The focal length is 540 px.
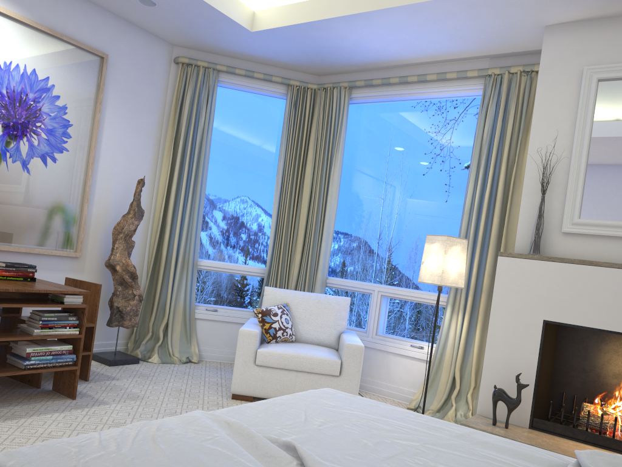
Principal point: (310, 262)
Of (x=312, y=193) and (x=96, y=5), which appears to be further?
(x=312, y=193)

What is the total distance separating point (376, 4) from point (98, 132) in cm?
211

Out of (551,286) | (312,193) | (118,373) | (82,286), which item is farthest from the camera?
(312,193)

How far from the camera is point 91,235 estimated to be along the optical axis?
3927 mm

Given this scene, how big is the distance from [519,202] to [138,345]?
3.00 metres

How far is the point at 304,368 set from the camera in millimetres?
3361

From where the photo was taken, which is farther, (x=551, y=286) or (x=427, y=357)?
(x=427, y=357)

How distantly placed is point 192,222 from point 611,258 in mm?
2959

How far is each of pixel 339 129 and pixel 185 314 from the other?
1.94 metres

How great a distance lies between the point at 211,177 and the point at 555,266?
276 cm

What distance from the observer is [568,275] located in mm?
2929

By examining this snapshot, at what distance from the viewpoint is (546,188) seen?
3.07 m

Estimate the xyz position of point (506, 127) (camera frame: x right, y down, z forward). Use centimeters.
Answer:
(130, -90, 358)

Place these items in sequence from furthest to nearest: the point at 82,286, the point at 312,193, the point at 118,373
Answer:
the point at 312,193, the point at 118,373, the point at 82,286

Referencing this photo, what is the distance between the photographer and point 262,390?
3371 mm

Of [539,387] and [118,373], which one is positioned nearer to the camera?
[539,387]

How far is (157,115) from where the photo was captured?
428cm

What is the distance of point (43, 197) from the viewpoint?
360 centimetres

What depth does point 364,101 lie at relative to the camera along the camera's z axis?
4378 mm

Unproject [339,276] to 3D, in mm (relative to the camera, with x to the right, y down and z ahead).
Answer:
(237, 119, 4414)

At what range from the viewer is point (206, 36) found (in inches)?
160

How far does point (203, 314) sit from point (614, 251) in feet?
9.82

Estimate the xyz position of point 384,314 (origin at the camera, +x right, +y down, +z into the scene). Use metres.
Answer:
(0.56, 0.39, 4.10)
